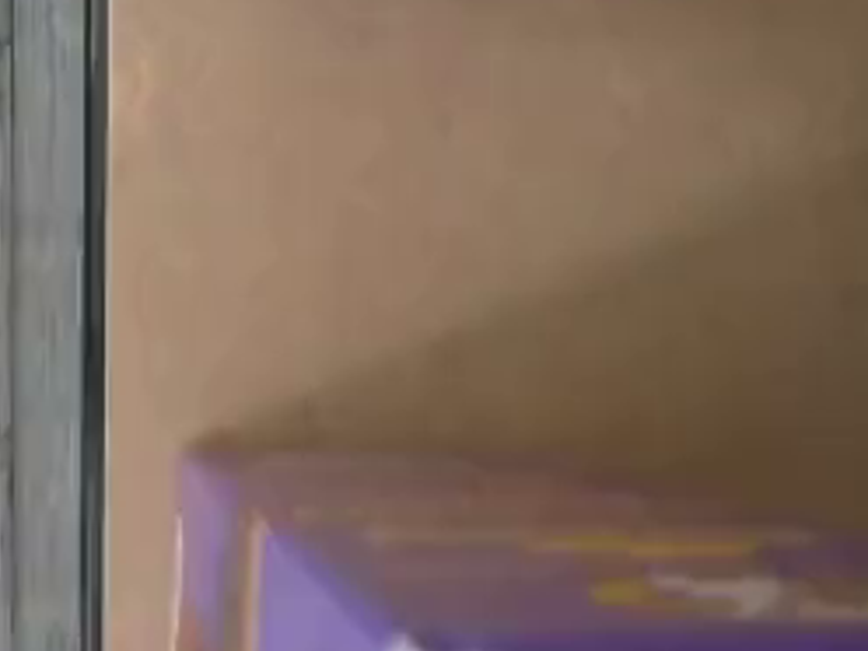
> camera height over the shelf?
about 30.6 centimeters
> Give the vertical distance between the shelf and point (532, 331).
about 0.0 centimeters
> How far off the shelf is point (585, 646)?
about 19.9 centimeters
